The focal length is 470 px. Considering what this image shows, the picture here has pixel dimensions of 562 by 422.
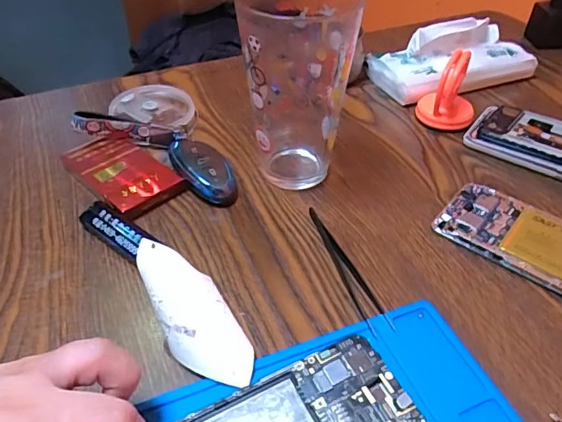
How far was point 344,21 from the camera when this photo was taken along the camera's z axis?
1.080 ft

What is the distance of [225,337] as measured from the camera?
0.872ft

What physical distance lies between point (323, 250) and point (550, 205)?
190mm

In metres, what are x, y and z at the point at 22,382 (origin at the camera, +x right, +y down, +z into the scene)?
(-0.112, 0.075, 0.203)

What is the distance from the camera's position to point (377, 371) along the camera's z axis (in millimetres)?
255

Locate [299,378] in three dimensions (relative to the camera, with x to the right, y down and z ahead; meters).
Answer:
(0.010, 0.091, 0.255)

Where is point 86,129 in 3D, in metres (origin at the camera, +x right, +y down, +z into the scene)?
(-0.169, -0.071, 0.406)

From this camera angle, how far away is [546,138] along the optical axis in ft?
1.367

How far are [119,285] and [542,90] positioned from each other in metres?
0.487

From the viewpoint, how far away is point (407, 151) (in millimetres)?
432

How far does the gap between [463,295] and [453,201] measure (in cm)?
8.7

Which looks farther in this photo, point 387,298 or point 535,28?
point 535,28

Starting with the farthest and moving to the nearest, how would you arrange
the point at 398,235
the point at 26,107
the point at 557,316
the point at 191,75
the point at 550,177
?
the point at 191,75 > the point at 26,107 > the point at 550,177 > the point at 398,235 > the point at 557,316

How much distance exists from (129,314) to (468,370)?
0.207 metres

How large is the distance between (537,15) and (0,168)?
0.637 metres

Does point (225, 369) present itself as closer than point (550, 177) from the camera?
Yes

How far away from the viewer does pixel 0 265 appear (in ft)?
1.065

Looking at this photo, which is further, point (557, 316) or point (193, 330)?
point (557, 316)

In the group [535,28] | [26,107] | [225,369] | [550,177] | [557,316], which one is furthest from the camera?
[535,28]

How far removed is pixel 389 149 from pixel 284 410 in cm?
26.7

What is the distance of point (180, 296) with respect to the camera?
26.6cm

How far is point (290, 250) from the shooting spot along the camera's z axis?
0.336 metres

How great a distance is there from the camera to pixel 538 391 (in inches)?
10.22
